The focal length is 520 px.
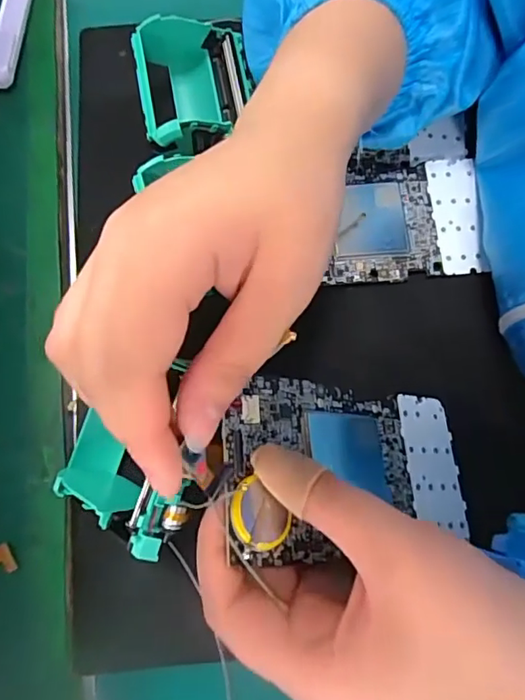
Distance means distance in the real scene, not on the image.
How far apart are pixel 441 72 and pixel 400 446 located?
17.2 centimetres

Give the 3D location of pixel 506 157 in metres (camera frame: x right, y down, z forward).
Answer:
(0.124, -0.101, 0.267)

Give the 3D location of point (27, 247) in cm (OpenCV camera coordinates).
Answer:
(-12.7, -5.6, 26.6)

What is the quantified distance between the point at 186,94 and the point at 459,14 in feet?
0.48

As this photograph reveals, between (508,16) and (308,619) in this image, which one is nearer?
(308,619)

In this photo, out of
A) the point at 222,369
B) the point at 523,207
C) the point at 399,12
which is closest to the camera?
the point at 222,369

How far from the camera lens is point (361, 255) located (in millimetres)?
277

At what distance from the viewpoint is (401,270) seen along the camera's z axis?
28.2 centimetres

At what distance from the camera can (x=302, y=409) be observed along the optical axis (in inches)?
8.57

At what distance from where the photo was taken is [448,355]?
0.957ft

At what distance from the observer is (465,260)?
0.29 metres

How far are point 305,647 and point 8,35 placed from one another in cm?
33.9

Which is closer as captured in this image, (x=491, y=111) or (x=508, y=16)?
(x=508, y=16)

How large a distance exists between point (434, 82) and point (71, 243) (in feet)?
0.66

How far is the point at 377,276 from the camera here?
0.920ft

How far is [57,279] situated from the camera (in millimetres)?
267

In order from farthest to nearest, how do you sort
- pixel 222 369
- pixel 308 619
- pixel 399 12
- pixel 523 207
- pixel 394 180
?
pixel 394 180
pixel 523 207
pixel 399 12
pixel 308 619
pixel 222 369

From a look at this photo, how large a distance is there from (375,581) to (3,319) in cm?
20.4

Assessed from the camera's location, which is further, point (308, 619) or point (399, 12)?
point (399, 12)

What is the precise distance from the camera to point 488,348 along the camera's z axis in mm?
295

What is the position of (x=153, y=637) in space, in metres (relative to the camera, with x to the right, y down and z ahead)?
(-0.049, 0.121, 0.241)

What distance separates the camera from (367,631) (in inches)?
6.75

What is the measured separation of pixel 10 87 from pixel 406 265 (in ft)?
0.82
